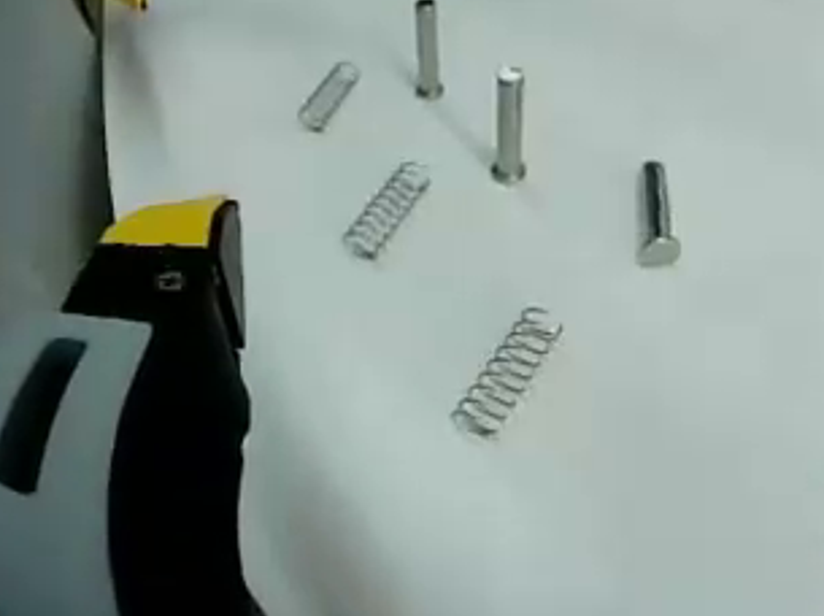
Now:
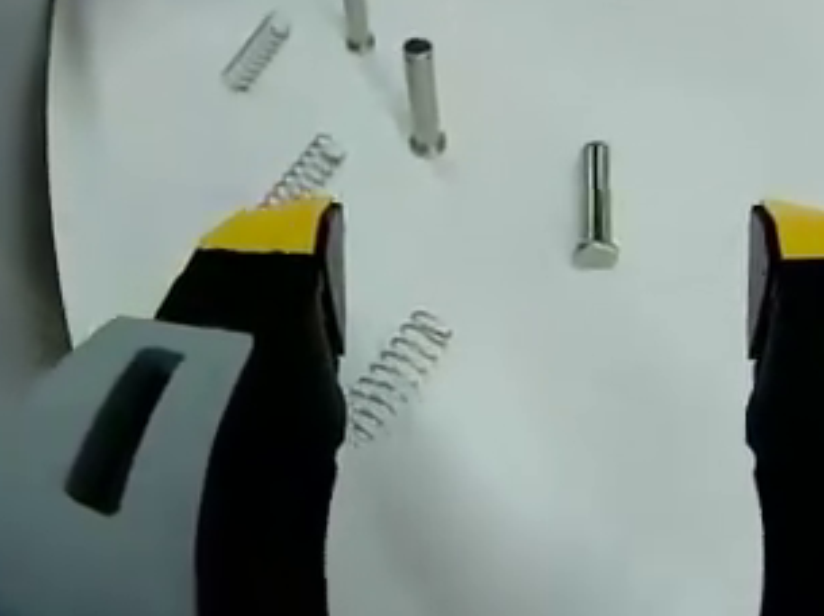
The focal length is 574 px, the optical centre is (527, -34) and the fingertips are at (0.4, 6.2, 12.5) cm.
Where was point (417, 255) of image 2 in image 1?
[509, 265]
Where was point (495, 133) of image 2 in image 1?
[564, 162]
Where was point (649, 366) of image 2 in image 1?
[724, 345]
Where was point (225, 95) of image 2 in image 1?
[301, 134]
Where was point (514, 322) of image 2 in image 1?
[605, 316]
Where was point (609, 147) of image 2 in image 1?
[663, 166]
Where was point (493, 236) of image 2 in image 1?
[574, 245]
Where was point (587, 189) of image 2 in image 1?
[649, 203]
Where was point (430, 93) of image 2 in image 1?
[516, 124]
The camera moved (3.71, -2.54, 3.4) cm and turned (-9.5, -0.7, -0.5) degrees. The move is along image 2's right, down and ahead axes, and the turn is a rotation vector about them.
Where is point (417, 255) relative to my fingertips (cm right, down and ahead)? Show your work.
In image 1: (509, 265)
Lens distortion: large, but it mostly cancels out here
Corrected for the turn = (509, 265) rotated by (9.5, 0.7, 0.5) degrees = (515, 152)
Parallax in y = 152 - 255 = -103 px
Pixels from centre = 152 - (-34) = 186 px
Depth = (focal length * move down - pixels from centre * move ahead) / parallax = (574 * (-2.54) - 186 * 3.4) / (-103) = (-1457.96 - 632.4) / (-103) = -2090.36 / (-103) = 20.3 cm
Right of the camera ≈ -4.3 cm
Down from the camera ≈ 11.4 cm
Offset = (right, down, depth) - fingertips = (-4.3, 11.4, 20.3) - (0.4, 6.2, 12.5) = (-4.7, 5.2, 7.8) cm
Between the fingers? no
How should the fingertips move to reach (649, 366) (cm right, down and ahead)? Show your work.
In image 1: (724, 345)
Lens distortion: large, but it mostly cancels out here
Corrected for the turn = (724, 345) rotated by (9.5, 0.7, 0.5) degrees = (712, 223)
Parallax in y = 223 - 366 = -143 px
Pixels from centre = 223 - (-34) = 257 px
Depth = (focal length * move down - pixels from centre * move ahead) / parallax = (574 * (-2.54) - 257 * 3.4) / (-143) = (-1457.96 - 873.8) / (-143) = -2331.76 / (-143) = 16.3 cm
Right of the camera ≈ 4.3 cm
Down from the camera ≈ 14.1 cm
Offset = (right, down, depth) - fingertips = (4.3, 14.1, 16.3) - (0.4, 6.2, 12.5) = (3.9, 7.9, 3.8) cm
Between the fingers? no
